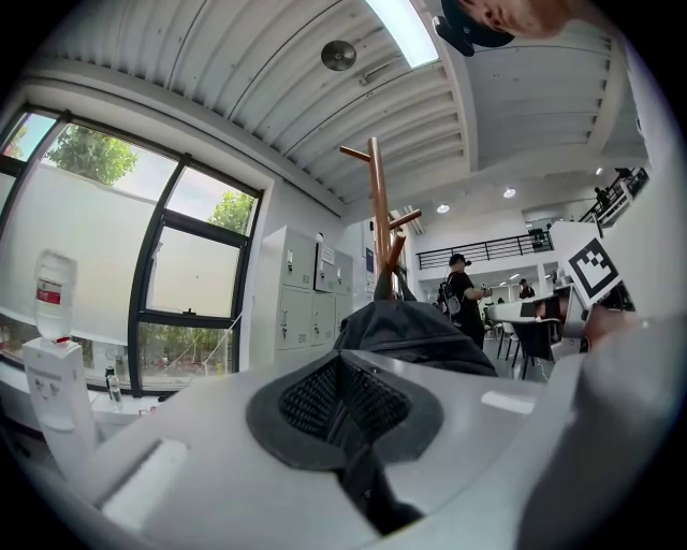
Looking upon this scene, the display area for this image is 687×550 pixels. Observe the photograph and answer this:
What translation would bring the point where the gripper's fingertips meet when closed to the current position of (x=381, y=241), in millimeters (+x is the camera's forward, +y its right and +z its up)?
(209, 74, 118)

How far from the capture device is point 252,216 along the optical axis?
64.35 inches

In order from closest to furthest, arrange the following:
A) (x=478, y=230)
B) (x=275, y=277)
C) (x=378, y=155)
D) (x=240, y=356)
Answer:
(x=378, y=155) → (x=275, y=277) → (x=240, y=356) → (x=478, y=230)

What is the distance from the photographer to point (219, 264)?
1.350m

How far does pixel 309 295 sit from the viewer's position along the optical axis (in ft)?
4.154

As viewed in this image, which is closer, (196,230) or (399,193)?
(196,230)

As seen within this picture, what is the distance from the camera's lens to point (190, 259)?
1.124 m

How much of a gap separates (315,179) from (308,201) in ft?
1.054

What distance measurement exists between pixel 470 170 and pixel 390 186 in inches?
41.74

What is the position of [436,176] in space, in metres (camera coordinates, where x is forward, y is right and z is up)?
(1.676, 1.190, 1.206)

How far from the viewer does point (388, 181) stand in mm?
2037

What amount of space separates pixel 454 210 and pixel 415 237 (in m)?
2.191

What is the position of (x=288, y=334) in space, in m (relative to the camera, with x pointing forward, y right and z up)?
(1.067, -0.370, -0.432)

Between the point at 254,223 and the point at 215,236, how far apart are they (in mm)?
458

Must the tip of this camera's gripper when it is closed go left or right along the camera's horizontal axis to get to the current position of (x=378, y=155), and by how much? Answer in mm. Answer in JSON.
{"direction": "right", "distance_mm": 95}

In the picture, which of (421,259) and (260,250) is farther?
(421,259)

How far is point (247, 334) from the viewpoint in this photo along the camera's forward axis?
1270 mm

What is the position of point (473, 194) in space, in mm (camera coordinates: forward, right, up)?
(5220, 5515, 3251)

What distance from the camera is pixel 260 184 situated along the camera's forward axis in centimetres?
160.5

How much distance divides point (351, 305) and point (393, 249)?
152.1 centimetres

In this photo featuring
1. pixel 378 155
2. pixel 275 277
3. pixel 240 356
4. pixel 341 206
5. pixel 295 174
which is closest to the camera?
pixel 378 155

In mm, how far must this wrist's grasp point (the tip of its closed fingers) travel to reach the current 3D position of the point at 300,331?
1152

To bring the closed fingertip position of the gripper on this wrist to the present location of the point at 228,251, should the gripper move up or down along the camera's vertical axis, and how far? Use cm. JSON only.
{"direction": "up", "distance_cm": 26.6}

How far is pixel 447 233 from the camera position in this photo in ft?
20.607

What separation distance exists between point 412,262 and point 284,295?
6855mm

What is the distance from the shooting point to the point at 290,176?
5.525 feet
